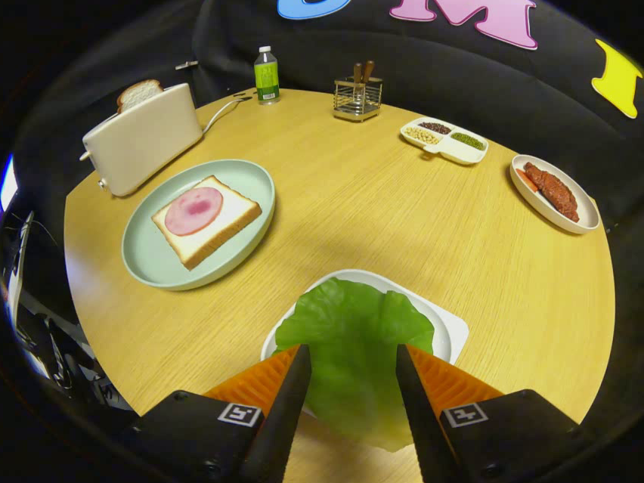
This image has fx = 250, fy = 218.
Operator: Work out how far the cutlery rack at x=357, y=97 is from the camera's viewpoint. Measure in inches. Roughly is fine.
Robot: 16 inches
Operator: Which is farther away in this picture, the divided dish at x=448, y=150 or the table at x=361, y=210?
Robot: The divided dish
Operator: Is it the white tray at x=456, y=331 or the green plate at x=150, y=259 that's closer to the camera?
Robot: The white tray
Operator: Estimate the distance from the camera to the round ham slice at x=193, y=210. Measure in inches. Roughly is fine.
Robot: 10 inches
